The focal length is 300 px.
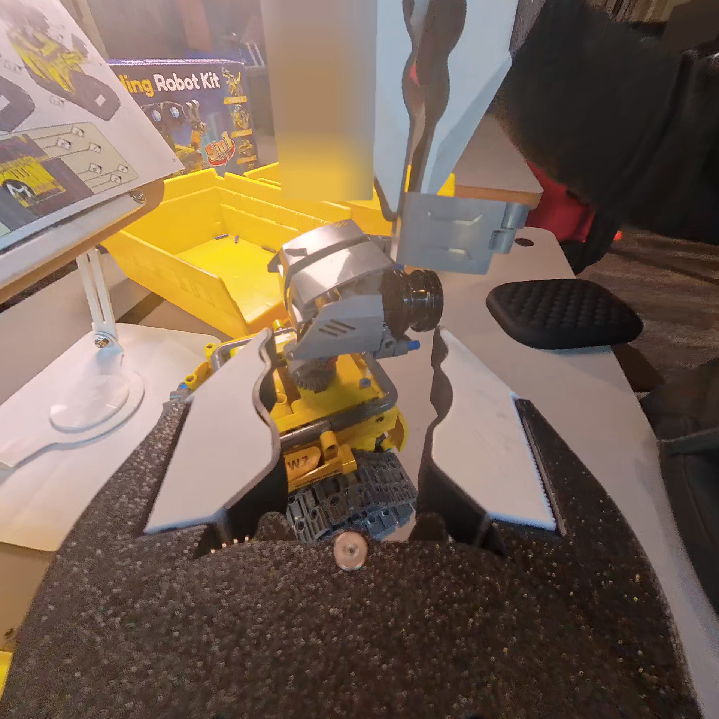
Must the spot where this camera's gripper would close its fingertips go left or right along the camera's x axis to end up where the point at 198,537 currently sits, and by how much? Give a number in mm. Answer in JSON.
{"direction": "left", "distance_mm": 31}

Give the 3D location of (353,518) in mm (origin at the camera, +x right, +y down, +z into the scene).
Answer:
(-3, 92, 175)

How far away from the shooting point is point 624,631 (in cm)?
4.6

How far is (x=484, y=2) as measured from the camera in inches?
3.96

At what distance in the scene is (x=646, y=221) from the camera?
272 mm

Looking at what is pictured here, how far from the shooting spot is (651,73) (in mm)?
211

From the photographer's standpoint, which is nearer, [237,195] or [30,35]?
[30,35]

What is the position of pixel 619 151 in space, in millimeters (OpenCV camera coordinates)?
(204, -163, 237)

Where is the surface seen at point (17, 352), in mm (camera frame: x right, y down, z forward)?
(-383, -7, 338)

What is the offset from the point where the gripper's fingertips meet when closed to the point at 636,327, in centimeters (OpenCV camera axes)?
(35.1, -2.6, 22.9)

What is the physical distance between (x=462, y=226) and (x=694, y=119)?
0.876ft

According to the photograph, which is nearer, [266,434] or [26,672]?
[26,672]

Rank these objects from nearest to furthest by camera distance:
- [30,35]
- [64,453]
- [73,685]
[73,685] < [30,35] < [64,453]

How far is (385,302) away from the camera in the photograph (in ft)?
0.415

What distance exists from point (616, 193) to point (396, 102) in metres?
0.271

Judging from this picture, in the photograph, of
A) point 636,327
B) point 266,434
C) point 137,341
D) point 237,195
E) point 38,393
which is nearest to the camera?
point 266,434

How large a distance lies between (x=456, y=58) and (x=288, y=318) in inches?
11.29

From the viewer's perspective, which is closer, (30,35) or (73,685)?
(73,685)

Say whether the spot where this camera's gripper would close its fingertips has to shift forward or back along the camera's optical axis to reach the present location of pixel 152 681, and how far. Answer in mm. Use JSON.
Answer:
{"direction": "back", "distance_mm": 114}

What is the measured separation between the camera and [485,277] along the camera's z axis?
18.99 inches

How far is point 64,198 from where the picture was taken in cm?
18.9

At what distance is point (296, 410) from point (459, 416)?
98 millimetres

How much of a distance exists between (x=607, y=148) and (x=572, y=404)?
0.227m

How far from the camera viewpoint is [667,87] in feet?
0.697

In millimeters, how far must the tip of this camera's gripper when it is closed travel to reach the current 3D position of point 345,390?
36

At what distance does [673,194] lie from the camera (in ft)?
0.810

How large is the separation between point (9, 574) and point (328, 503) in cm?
23.1
